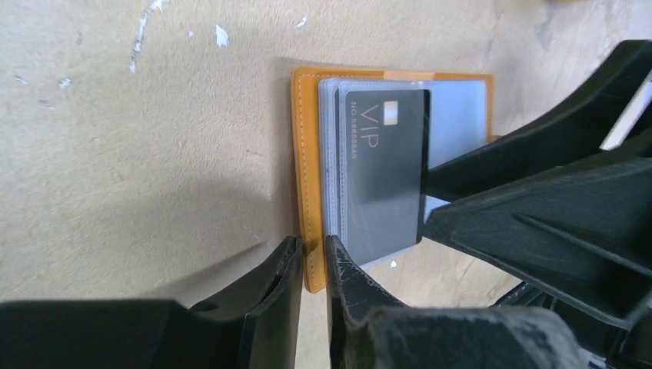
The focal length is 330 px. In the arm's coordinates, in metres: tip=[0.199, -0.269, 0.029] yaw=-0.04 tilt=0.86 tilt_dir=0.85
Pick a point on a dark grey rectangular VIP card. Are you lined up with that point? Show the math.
Dark grey rectangular VIP card: pixel (386, 115)
Going straight down, the gripper lands at: (308, 240)
Error right in the picture ~ 0.039 m
Error up in the picture ~ 0.056 m
Picture right, in the arm's axes = (cos(yaw), sin(yaw)) = (cos(-0.04), sin(-0.04)) = (0.999, -0.040)
Picture up, in the arm's axes = (-sin(yaw), cos(yaw)) = (0.040, 0.999)
Move = error right * picture right + error up * picture up = 0.039 * (0.999, -0.040) + 0.056 * (0.040, 0.999) = (0.041, 0.054) m
Goal = tip + move = (0.199, -0.269) + (0.041, 0.054) = (0.240, -0.215) m
Length of the move = sqrt(0.041**2 + 0.054**2) = 0.068 m
Lined up (within 0.02 m)? 0.068 >= 0.02, so no
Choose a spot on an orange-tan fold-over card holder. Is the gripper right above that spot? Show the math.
Orange-tan fold-over card holder: pixel (308, 74)
Going straight down, the gripper lands at: (308, 240)
Error right in the picture ~ 0.002 m
Error up in the picture ~ 0.072 m
Picture right, in the arm's axes = (cos(yaw), sin(yaw)) = (cos(-0.04), sin(-0.04)) = (0.999, -0.040)
Picture up, in the arm's axes = (-sin(yaw), cos(yaw)) = (0.040, 0.999)
Move = error right * picture right + error up * picture up = 0.002 * (0.999, -0.040) + 0.072 * (0.040, 0.999) = (0.005, 0.072) m
Goal = tip + move = (0.199, -0.269) + (0.005, 0.072) = (0.204, -0.197) m
Length of the move = sqrt(0.005**2 + 0.072**2) = 0.072 m
Lined up (within 0.02 m)? 0.072 >= 0.02, so no
